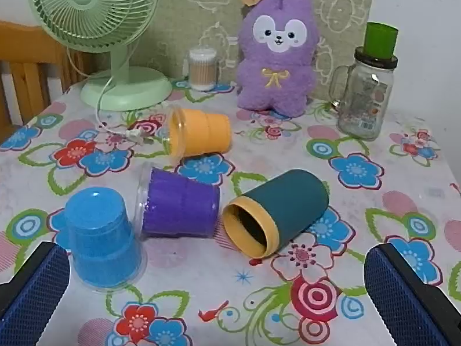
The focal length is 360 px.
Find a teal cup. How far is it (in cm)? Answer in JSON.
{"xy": [276, 211], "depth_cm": 33.3}
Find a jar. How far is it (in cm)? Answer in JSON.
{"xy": [369, 94], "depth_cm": 52.0}
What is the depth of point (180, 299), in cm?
30.2
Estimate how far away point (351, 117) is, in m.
0.555
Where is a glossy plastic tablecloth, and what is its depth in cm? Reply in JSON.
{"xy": [364, 211], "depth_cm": 41.2}
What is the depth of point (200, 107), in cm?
62.9
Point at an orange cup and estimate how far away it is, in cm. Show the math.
Pixel: (201, 132)
Edges: (197, 110), (201, 155)
Apparent size = √((201 − 197)² + (155 − 110)²) = 45 px
Physical size ≈ 5.9 cm
Depth = focal length × physical size / apparent size = 360 × 5.9 / 45 = 47.2 cm
